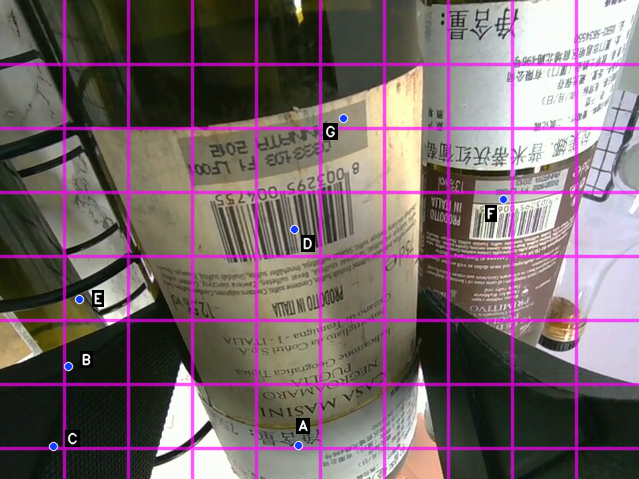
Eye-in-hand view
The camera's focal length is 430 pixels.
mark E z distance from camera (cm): 18
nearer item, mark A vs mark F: mark A
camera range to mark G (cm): 7
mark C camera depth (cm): 7
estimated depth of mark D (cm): 8
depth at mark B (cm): 8
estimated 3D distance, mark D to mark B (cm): 5
